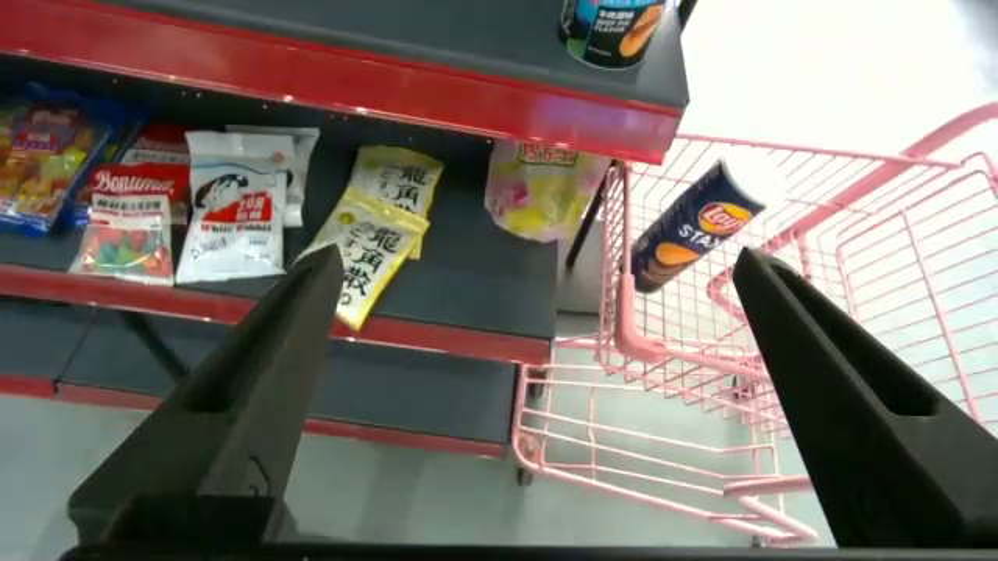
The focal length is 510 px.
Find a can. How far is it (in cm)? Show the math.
Pixel: (696, 226)
Opposite edges: (680, 195), (720, 245)
Span in the image = √((720 - 680)² + (245 - 195)²) = 64 px
Actual span ≈ 6.7 cm
Distance from the camera = focal length × actual span / span in the image = 510 × 6.7 / 64 = 53.4 cm
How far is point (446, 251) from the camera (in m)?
0.74
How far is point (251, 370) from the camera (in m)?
0.08
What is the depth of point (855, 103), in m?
1.93
